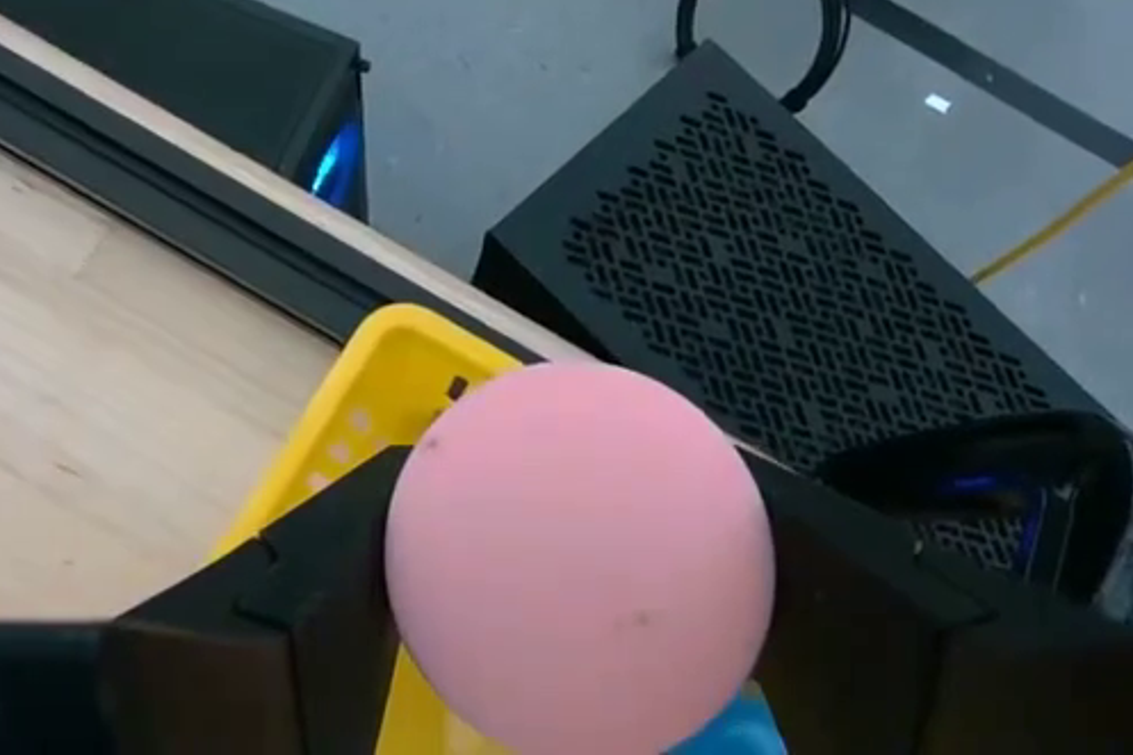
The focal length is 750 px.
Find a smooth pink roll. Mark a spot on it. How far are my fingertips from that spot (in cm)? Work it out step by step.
Where the fingertips would meet: at (560, 480), depth: about 10.9 cm
Smooth pink roll: at (577, 553), depth: about 8.0 cm
Ahead = object depth - fingertip depth = 8.0 - 10.9 = -2.9 cm
Right of the fingertips: about -0.1 cm
Down from the fingertips: about 0.3 cm
Total distance = sqrt(ahead^2 + right^2 + down^2) = sqrt((-2.9)^2 + (-0.1)^2 + 0.3^2) = 2.9 cm
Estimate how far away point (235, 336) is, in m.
0.182
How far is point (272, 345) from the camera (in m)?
0.182
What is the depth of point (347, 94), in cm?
62.2
